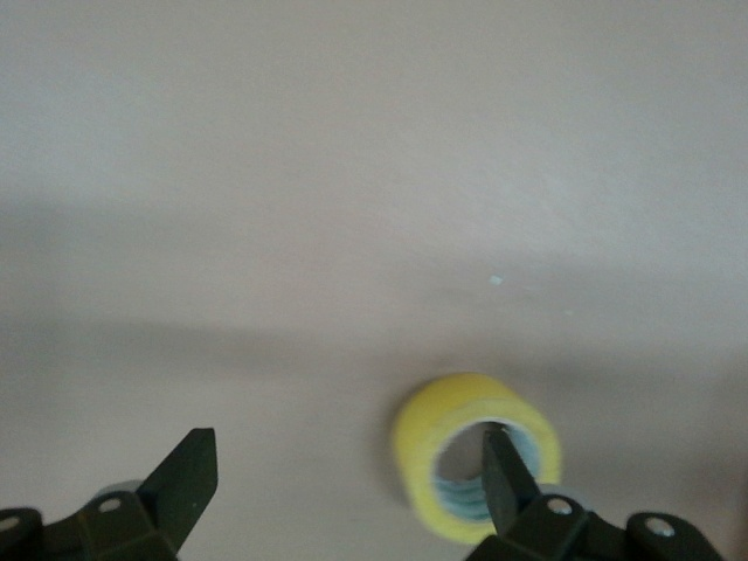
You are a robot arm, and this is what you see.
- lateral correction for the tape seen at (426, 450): Right
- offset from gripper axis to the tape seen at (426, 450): 4.1 centimetres to the right; 5.5 centimetres down
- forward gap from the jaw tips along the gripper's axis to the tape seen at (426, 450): 12.3 centimetres
